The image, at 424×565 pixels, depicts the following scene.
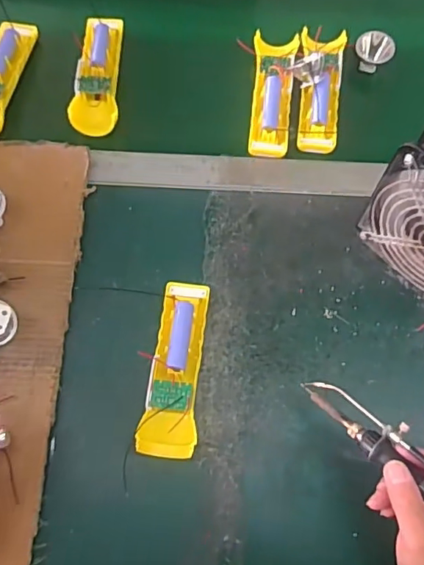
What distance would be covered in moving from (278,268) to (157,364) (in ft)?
0.528

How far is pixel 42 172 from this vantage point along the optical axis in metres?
0.540

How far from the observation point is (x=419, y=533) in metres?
0.337

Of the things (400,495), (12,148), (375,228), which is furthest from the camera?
(12,148)

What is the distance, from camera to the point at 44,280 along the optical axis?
1.634ft

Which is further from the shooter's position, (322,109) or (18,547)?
(322,109)

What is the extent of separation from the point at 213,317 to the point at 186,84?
0.330m

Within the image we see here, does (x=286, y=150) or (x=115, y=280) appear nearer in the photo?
(x=115, y=280)

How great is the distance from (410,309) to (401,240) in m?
0.074

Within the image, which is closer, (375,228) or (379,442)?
(379,442)

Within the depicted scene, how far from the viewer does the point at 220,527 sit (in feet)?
1.392

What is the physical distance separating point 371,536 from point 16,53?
2.051ft

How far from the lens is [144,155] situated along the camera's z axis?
56.3cm

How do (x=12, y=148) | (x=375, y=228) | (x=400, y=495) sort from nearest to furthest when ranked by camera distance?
(x=400, y=495) < (x=375, y=228) < (x=12, y=148)

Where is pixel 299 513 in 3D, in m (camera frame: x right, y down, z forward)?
(0.077, 0.204, 0.427)

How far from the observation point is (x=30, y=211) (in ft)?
1.717

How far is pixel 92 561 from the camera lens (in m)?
0.416

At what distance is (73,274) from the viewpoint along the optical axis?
50.6 centimetres

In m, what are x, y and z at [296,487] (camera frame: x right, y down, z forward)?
(0.076, 0.184, 0.435)

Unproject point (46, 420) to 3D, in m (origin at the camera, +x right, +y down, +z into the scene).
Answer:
(-0.150, 0.126, 0.449)

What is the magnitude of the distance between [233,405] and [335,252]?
193 mm

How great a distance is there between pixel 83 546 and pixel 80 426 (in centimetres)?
10.3

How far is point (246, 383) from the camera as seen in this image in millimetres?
471
